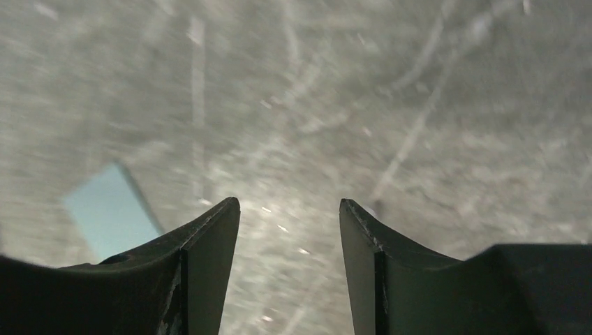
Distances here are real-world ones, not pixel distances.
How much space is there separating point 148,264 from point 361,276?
0.060m

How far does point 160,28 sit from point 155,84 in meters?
0.052

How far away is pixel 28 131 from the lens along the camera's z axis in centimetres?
35.7

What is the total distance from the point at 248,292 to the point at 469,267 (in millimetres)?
320

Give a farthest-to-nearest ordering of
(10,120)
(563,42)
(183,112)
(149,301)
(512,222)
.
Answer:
1. (10,120)
2. (183,112)
3. (512,222)
4. (563,42)
5. (149,301)

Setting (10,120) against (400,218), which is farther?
(10,120)

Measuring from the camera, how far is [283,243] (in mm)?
301

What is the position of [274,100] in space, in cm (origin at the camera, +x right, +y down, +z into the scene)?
(-2.4, -5.9, 27.1)

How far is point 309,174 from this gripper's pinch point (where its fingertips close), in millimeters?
130

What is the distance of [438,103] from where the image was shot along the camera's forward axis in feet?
0.780

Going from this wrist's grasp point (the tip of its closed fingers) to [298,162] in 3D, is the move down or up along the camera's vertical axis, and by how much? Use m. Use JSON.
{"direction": "up", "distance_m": 0.022}

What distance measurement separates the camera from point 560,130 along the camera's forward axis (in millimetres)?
220

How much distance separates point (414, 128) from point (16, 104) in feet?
1.451

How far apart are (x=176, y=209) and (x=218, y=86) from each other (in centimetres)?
14.1

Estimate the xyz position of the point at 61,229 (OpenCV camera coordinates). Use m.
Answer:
(-0.305, 0.081, 0.380)

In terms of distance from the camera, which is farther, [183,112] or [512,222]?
[183,112]

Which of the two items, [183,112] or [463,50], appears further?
[183,112]

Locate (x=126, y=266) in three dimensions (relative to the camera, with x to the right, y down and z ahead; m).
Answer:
(-0.039, 0.022, 0.067)

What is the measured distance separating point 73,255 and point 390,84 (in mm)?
431

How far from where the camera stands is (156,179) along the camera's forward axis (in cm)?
32.4

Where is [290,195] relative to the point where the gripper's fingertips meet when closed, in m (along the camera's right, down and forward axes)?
(-0.005, 0.009, 0.139)

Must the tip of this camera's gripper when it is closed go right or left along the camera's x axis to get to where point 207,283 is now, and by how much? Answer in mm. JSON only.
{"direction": "left", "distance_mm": 24}

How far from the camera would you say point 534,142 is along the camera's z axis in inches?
8.92

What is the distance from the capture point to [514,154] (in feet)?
0.760

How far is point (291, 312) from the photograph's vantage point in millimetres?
317

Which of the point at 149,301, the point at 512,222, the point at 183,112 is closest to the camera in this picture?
the point at 149,301

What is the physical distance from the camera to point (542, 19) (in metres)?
0.209
